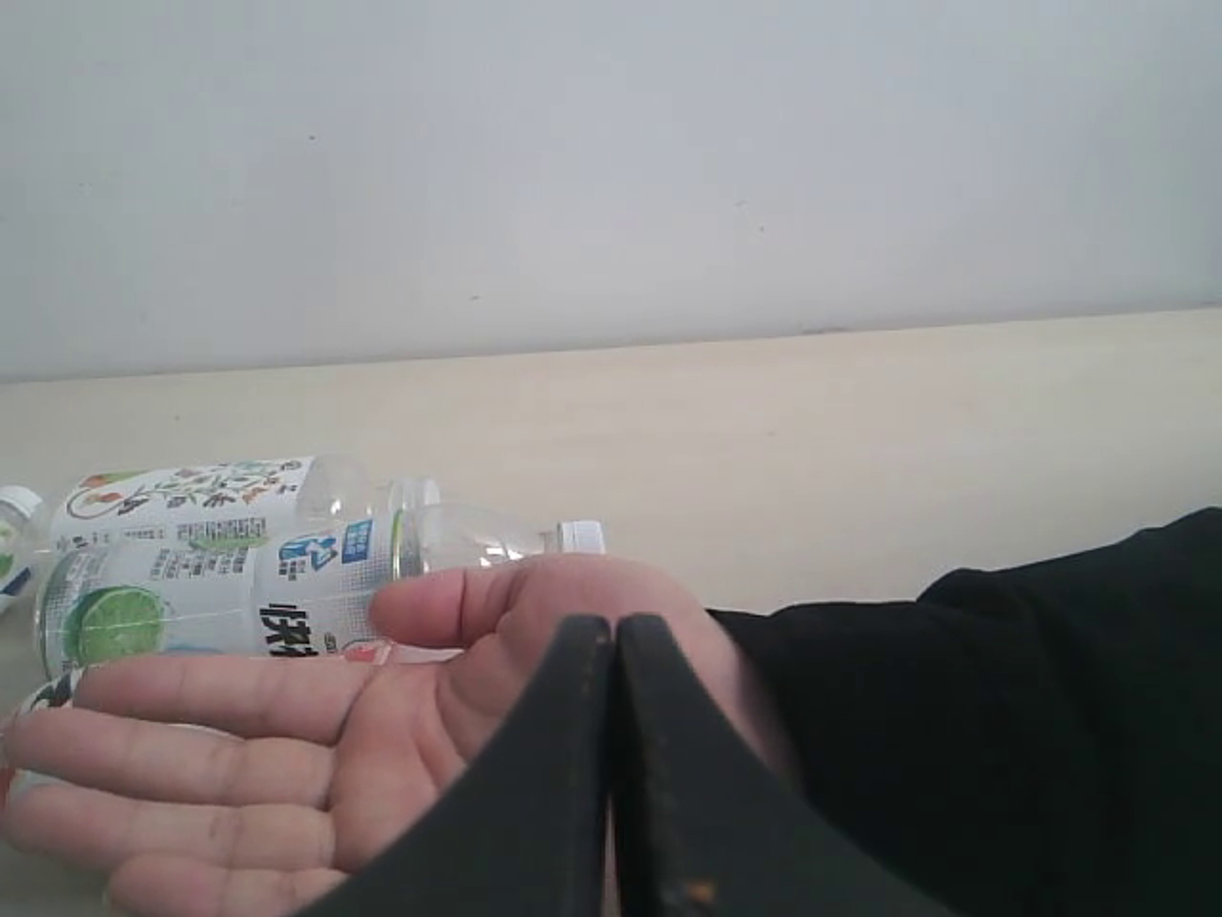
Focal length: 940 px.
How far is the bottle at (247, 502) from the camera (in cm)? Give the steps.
Actual size ~ 17.3 cm
Edges: (52, 517), (437, 488)
Size in pixels = sqrt((437 - 52)**2 + (517 - 488)**2) = 386 px
Distance = focal length * actual size / size in pixels = 940 * 17.3 / 386 = 42.1 cm
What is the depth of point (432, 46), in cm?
60.4
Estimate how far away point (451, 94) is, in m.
0.62
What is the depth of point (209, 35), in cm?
59.9
